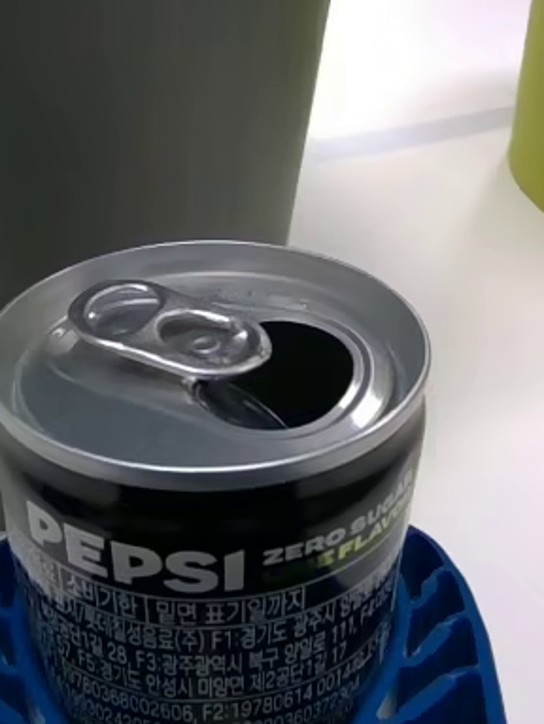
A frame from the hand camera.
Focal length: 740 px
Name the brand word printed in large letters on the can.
PEPSI
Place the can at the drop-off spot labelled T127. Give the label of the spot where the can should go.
T127
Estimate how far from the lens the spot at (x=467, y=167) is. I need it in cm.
34.5
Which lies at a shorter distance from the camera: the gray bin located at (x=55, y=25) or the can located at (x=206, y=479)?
can
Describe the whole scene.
An opened, dark Pepsi can with a silver top sits in a blue plastic holder or gripper with slotted sides. Behind it is a large gray object, and part of a yellow-green object shows at the upper right. The surface around them is pale.
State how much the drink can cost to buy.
Can't tell from the photo
